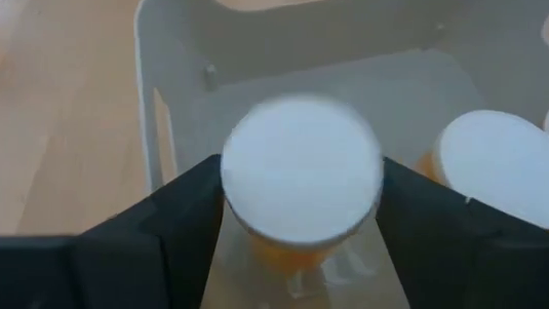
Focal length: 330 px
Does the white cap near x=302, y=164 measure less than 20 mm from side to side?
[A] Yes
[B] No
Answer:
B
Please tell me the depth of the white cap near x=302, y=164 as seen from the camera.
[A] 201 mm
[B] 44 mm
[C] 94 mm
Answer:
C
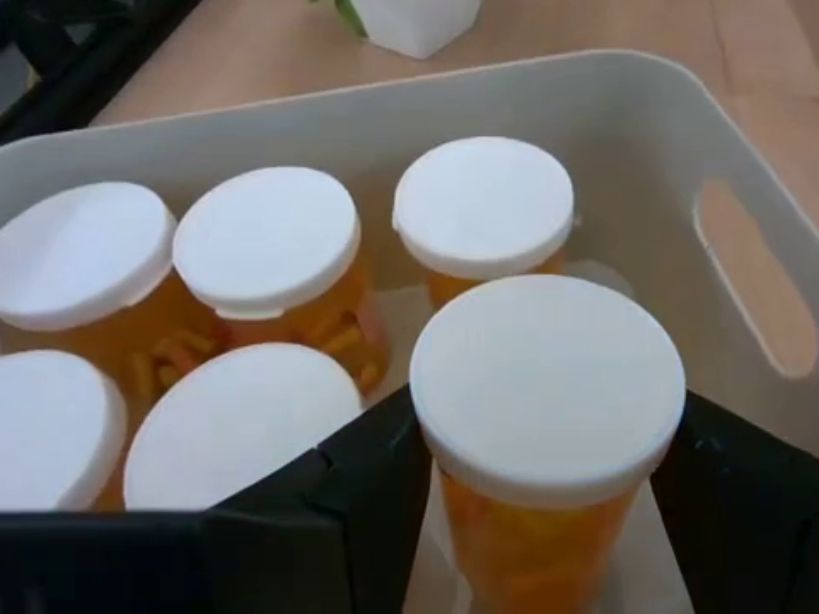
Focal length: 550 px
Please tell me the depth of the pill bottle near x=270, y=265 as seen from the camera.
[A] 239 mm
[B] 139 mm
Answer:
B
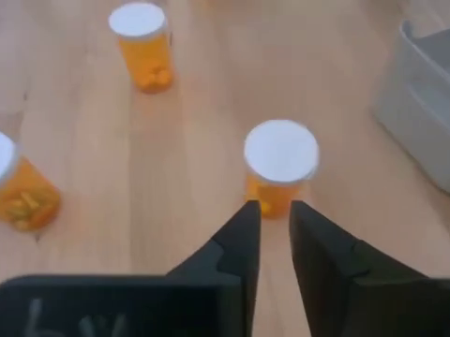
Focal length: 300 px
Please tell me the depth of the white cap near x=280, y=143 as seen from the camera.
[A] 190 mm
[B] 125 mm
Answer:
A
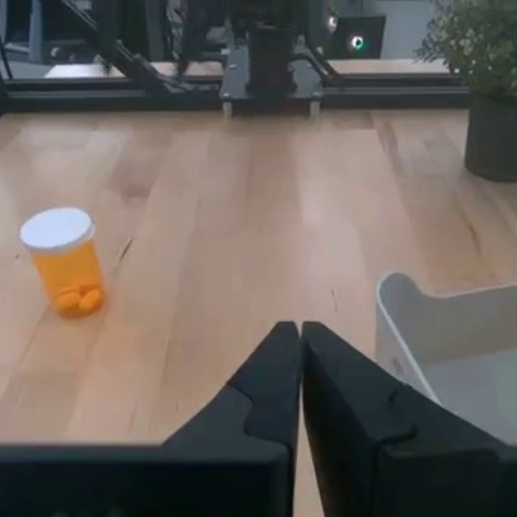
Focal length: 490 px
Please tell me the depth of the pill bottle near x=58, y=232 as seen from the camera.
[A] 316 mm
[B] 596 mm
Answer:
A
